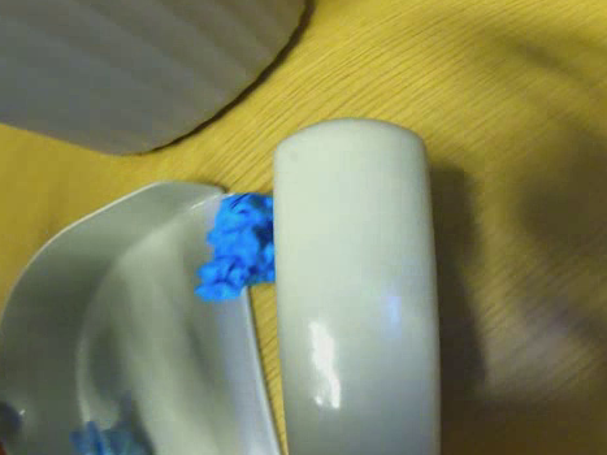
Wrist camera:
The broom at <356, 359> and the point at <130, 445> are 19.9 centimetres apart.
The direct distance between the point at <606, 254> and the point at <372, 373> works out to 11.2 centimetres.
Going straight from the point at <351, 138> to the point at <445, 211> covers 8.0 centimetres.
